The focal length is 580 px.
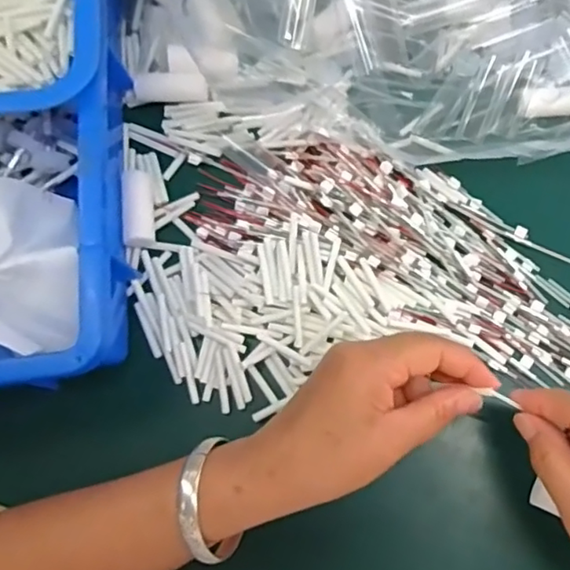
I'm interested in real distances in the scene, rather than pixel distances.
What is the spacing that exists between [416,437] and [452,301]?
0.115 metres

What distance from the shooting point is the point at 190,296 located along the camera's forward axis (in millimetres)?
401

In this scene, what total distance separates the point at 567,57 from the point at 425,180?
0.435 feet

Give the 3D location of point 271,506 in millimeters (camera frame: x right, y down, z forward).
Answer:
(-4, 105, 279)

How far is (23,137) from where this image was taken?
0.407 metres

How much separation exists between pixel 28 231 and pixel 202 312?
11.2cm

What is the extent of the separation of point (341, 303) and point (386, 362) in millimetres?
102

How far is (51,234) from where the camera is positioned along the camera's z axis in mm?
396

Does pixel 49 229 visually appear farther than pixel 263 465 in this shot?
Yes

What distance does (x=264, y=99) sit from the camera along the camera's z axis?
0.438 meters

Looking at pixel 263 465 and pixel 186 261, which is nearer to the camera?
pixel 263 465

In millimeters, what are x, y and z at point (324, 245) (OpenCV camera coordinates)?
(30, -26, 385)

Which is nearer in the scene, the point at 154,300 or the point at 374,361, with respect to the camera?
the point at 374,361

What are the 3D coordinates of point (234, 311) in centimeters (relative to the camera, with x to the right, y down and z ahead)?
(-2.9, 1.7, 39.2)

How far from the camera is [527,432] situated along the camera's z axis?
28.6 cm

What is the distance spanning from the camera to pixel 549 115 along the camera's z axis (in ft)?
1.266

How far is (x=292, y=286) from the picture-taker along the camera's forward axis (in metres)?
0.386

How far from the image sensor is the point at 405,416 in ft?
0.935

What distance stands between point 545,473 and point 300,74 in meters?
0.323

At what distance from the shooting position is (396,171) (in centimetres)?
40.2

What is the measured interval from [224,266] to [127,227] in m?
0.067
